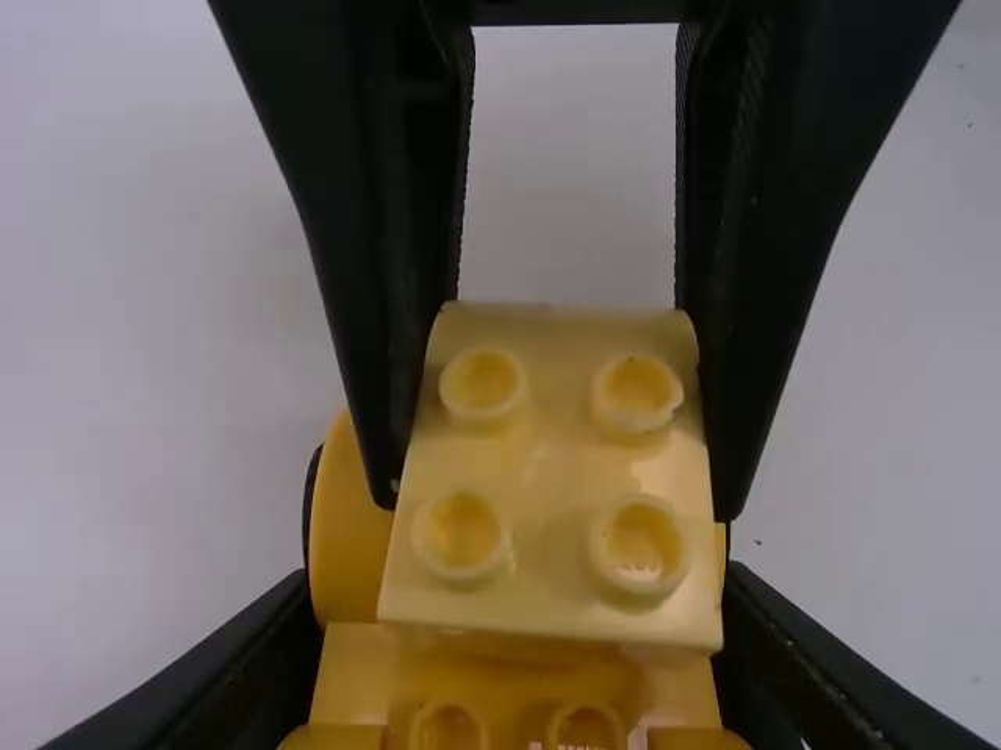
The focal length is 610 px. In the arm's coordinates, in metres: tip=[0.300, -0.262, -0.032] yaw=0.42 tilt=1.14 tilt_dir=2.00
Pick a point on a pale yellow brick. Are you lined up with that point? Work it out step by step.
Pale yellow brick: at (548, 471)
Where the gripper would land if it went straight down: (517, 602)
Offset right in the image ≈ 0.004 m
Offset up in the image ≈ 0.000 m
Image right, in the arm's axes = (cos(yaw), sin(yaw)) = (cos(0.42), sin(0.42)) = (0.913, 0.408)
Image up, in the arm's axes = (-sin(yaw), cos(yaw)) = (-0.408, 0.913)
Move = offset right × image right + offset up × image up = 0.004 × (0.913, 0.408) + 0.000 × (-0.408, 0.913) = (0.004, 0.002) m
Target = tip + move = (0.300, -0.262) + (0.004, 0.002) = (0.304, -0.260) m
Length of the move = √(0.004² + 0.002²) = 0.004 m
Lined up (within 0.02 m)? 0.004 < 0.02, so yes
